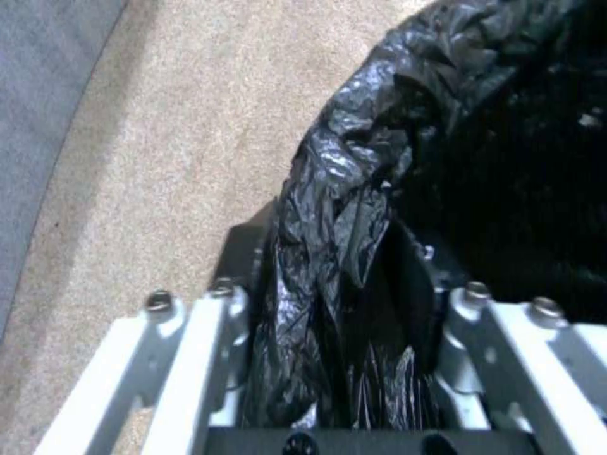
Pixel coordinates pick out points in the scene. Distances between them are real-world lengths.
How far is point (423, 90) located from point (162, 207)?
1.056 ft

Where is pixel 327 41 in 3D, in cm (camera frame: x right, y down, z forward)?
(3.3, -19.1, 42.5)

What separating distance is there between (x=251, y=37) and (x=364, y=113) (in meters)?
0.352

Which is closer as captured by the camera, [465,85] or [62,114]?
[465,85]

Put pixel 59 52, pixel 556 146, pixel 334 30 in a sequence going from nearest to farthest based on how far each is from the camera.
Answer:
pixel 556 146 < pixel 59 52 < pixel 334 30

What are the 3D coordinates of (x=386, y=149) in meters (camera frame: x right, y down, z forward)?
(0.033, -0.023, 0.124)

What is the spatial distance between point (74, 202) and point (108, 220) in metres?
0.043

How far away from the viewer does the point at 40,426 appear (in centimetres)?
30.8

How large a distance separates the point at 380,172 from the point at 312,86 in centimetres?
31.4

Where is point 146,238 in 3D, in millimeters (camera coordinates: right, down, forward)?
(-183, 10, 358)

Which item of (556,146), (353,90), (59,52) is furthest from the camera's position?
(59,52)

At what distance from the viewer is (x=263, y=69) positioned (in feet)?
1.353

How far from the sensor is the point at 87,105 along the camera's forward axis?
38.9 cm

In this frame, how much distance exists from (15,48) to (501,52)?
1.330ft

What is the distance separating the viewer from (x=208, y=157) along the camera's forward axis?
383 millimetres

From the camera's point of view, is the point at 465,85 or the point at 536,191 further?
the point at 536,191

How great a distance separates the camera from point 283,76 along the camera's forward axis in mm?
411

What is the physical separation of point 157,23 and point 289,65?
0.618 ft

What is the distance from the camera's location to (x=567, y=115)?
0.168 meters

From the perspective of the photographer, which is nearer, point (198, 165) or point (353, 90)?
point (353, 90)

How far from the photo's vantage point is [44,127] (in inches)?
13.55

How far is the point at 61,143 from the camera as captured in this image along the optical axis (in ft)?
1.214

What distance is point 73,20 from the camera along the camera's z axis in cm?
34.7
